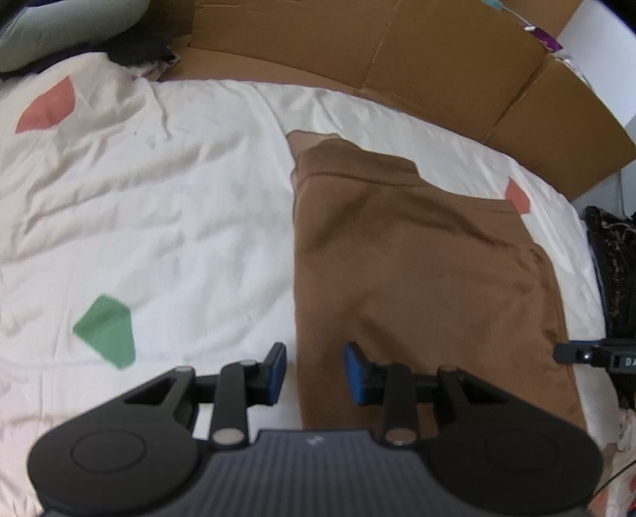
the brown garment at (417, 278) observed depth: 20.0 centimeters
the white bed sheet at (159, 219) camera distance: 18.9 centimeters
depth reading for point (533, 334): 20.5 centimeters
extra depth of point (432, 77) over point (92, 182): 13.2 centimeters
